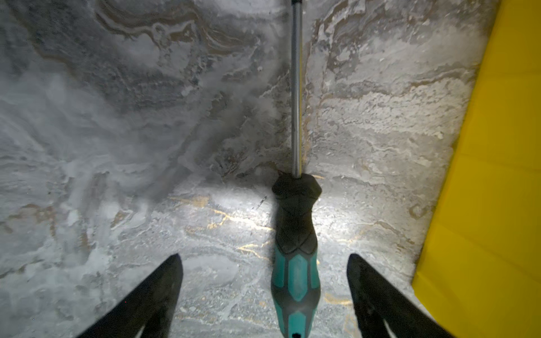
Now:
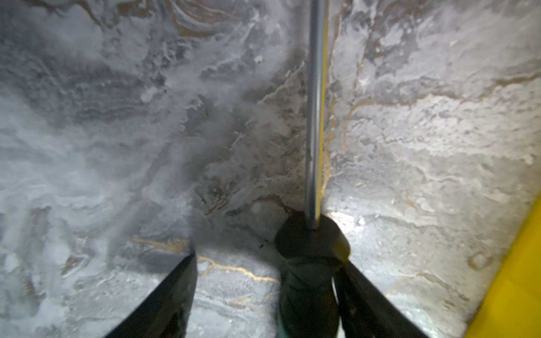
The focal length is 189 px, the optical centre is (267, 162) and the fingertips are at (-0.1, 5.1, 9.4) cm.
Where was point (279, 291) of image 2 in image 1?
[275, 237]
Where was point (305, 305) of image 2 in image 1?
[293, 230]
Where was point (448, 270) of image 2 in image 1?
[396, 219]
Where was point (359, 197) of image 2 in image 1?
[329, 163]
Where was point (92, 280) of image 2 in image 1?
[133, 231]
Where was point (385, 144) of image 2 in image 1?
[344, 124]
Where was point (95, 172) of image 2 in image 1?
[145, 145]
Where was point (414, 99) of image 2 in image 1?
[360, 94]
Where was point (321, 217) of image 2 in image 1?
[303, 173]
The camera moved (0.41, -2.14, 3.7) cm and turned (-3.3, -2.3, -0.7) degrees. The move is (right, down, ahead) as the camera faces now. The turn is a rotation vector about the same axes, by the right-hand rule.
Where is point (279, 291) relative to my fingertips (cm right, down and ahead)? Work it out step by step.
Match in image 1: (275, 237)
Lens distortion: small
With the camera's turn undone = (275, 237) rotated by (3.3, 2.3, 0.7) degrees = (282, 225)
Parallax in y = 225 - 291 = -66 px
Pixels from centre = 225 - 162 = 63 px
Depth = (focal length × move down - pixels from centre × move ahead) / parallax = (189 × (-2.14) - 63 × 3.7) / (-66) = (-404.46 - 233.1) / (-66) = -637.56 / (-66) = 9.7 cm
Right of the camera ≈ 0.6 cm
Down from the camera ≈ 6.2 cm
Offset = (right, down, depth) - fingertips = (0.6, 6.2, 9.7) - (-0.1, 5.1, 9.4) = (0.7, 1.1, 0.3) cm
Between the fingers? maybe
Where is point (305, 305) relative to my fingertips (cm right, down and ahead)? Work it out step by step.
Match in image 1: (293, 230)
Lens distortion: small
With the camera's turn undone = (293, 230) rotated by (3.3, 2.3, 0.7) degrees = (299, 219)
Parallax in y = 219 - 305 = -86 px
Pixels from centre = 219 - 162 = 57 px
Depth = (focal length × move down - pixels from centre × move ahead) / parallax = (189 × (-2.14) - 57 × 3.7) / (-86) = (-404.46 - 210.9) / (-86) = -615.36 / (-86) = 7.2 cm
Right of the camera ≈ 1.4 cm
Down from the camera ≈ 5.1 cm
Offset = (right, down, depth) - fingertips = (1.4, 5.1, 7.2) - (-0.1, 5.1, 9.4) = (1.5, 0.0, -2.2) cm
Between the fingers? maybe
